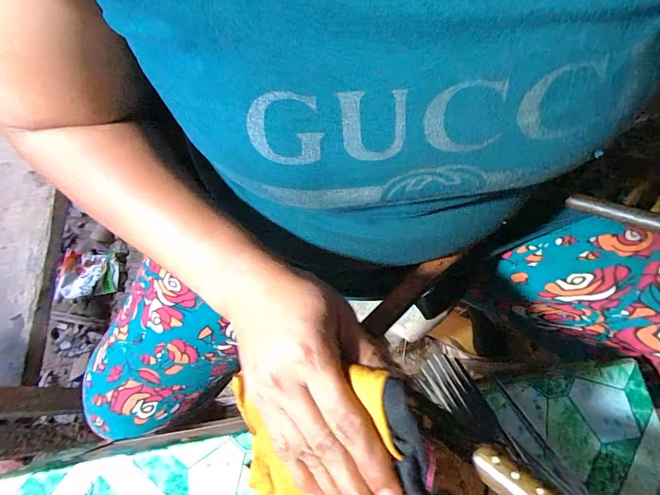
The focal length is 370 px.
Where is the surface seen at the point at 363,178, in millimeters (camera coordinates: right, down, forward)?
(19, -38, 206)

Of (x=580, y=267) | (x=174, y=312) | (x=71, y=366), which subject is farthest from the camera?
(x=71, y=366)

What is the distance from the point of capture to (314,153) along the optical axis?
7.69 inches

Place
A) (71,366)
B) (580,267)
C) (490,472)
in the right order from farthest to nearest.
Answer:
1. (71,366)
2. (580,267)
3. (490,472)

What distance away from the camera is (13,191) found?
724 millimetres

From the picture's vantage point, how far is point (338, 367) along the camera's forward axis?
0.623 ft

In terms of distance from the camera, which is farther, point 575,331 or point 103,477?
point 575,331

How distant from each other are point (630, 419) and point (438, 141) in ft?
0.93

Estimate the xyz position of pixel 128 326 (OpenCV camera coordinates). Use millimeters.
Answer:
(-224, 88, 410)

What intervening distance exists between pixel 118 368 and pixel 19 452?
1.169 feet

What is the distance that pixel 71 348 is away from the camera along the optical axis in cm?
90.2

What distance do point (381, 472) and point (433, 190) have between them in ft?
0.50

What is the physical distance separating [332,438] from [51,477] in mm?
260

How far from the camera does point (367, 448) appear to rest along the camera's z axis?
181mm

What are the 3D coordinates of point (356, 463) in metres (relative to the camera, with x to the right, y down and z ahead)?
(0.013, 0.108, 0.183)

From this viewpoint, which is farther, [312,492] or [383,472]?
[312,492]

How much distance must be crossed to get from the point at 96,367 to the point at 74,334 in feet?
2.05

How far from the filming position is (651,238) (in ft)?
1.08

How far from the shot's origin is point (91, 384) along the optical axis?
15.87 inches

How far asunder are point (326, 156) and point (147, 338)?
1.043 ft

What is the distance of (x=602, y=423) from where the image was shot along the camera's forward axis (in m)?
0.29

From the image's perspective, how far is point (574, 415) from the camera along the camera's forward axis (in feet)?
0.97

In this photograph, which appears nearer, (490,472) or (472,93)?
(472,93)
